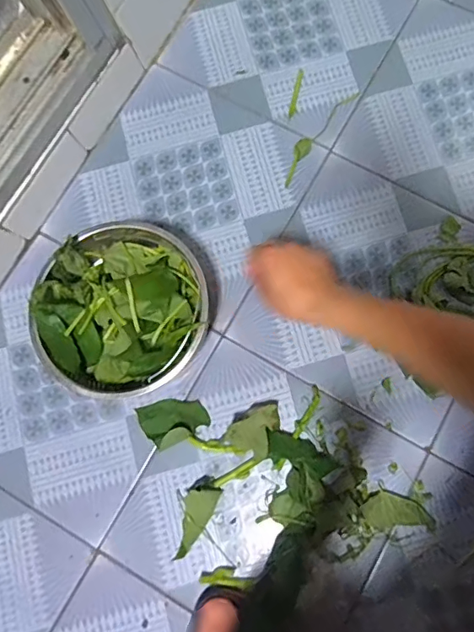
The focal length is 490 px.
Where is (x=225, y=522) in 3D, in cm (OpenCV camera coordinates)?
(-0.9, 25.3, 63.2)

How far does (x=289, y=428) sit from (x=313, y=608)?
0.662 feet

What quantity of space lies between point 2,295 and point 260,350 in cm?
35.9

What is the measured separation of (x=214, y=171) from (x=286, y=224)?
0.427 feet

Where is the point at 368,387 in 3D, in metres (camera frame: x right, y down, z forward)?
(0.172, 0.090, 0.623)

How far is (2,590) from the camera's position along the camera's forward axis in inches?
25.94

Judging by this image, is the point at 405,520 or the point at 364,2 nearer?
the point at 405,520

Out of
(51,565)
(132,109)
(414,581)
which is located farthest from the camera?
(132,109)

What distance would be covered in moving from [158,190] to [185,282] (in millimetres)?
145

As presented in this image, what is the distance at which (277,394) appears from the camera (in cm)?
64.4

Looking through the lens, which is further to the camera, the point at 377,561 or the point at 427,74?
the point at 427,74

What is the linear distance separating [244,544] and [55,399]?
305 mm

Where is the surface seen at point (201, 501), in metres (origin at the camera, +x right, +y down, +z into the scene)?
(-0.039, 0.224, 0.625)

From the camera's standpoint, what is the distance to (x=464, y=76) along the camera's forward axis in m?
0.66

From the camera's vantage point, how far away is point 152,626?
0.62 meters

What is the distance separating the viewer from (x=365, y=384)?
2.046ft

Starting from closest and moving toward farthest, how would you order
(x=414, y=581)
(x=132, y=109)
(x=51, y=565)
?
1. (x=414, y=581)
2. (x=51, y=565)
3. (x=132, y=109)

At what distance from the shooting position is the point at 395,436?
0.61 m

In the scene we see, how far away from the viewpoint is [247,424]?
0.62m

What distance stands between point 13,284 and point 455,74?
69.0 cm

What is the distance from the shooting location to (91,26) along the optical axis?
623 mm

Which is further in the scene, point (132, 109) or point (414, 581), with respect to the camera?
point (132, 109)

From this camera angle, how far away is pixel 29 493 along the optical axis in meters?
0.67
